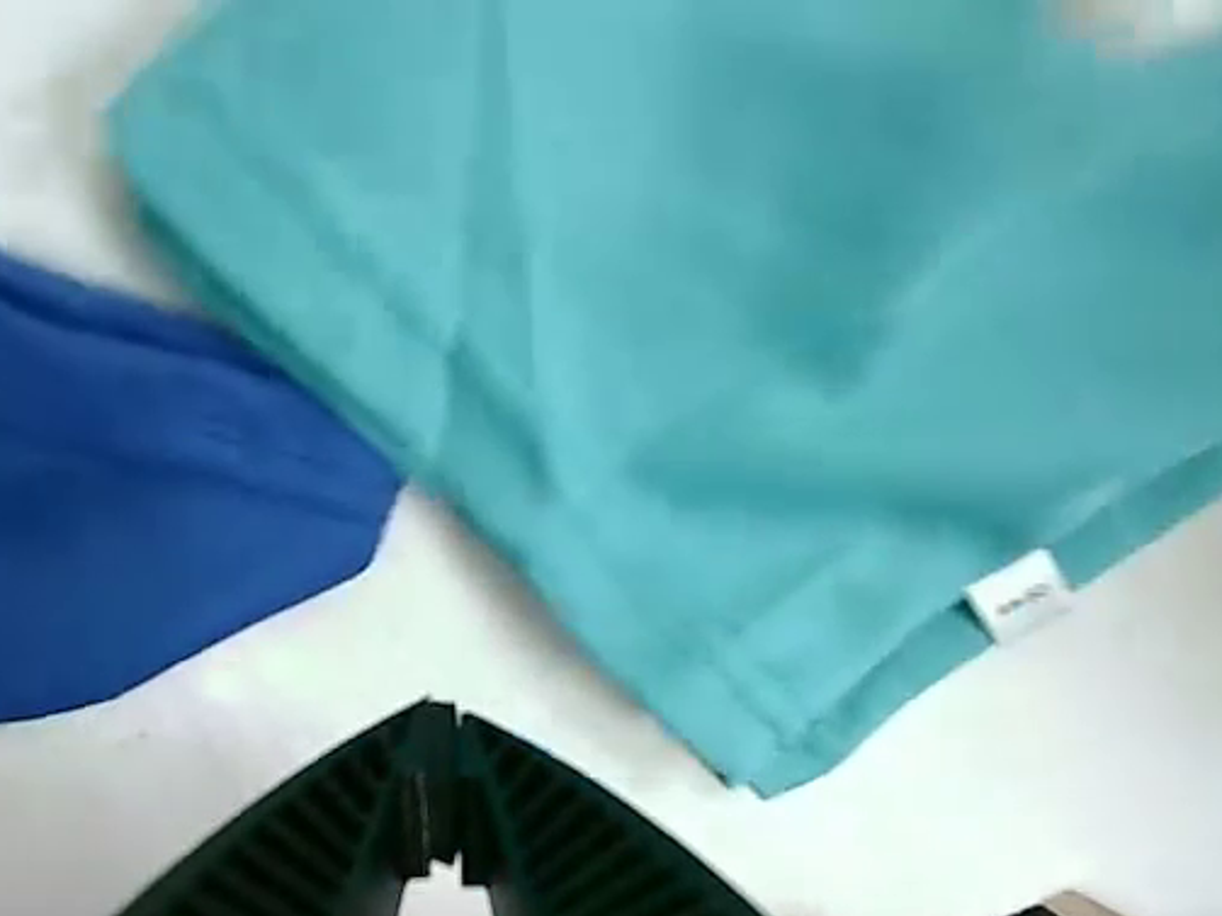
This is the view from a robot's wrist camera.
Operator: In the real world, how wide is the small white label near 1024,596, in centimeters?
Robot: 1.4
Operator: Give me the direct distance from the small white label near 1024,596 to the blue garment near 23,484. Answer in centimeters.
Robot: 16.0
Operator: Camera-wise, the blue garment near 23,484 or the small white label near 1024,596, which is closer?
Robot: blue garment
